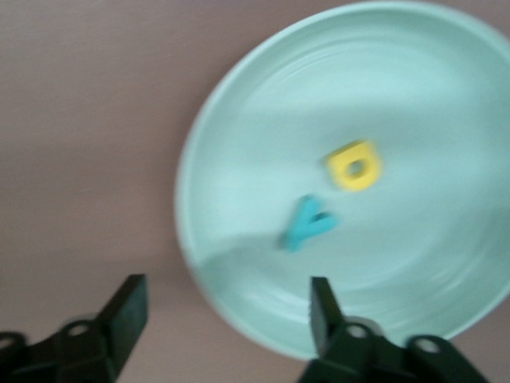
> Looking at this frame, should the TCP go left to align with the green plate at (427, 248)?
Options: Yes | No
No
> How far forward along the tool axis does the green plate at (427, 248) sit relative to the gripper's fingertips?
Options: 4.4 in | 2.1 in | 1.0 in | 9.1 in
2.1 in
